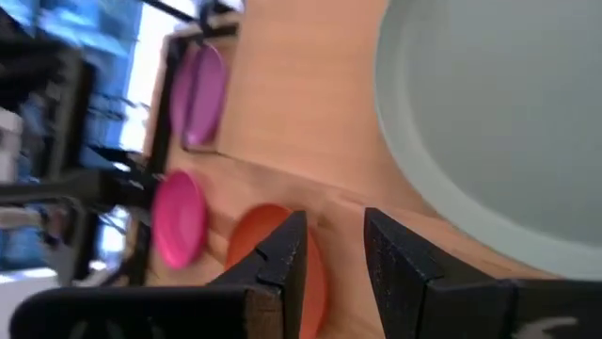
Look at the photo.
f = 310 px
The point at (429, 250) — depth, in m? ~0.072 metres
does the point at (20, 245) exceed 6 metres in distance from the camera no
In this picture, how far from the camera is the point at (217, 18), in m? ~0.607 metres
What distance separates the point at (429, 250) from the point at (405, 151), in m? ~0.099 metres
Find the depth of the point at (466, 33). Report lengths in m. ~0.158 metres
